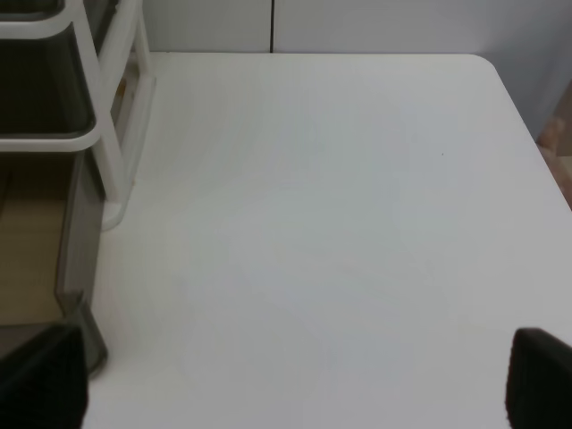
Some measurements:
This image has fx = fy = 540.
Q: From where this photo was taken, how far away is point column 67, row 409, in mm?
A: About 99 millimeters.
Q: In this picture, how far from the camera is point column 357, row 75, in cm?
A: About 52.7 centimeters.
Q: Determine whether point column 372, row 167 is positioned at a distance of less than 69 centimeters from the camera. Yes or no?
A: Yes
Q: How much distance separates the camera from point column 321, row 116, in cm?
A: Point column 321, row 116 sits about 48.1 centimeters away.
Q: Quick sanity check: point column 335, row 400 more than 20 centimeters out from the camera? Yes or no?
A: Yes
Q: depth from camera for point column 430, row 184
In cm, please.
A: 43.3 centimeters or so.
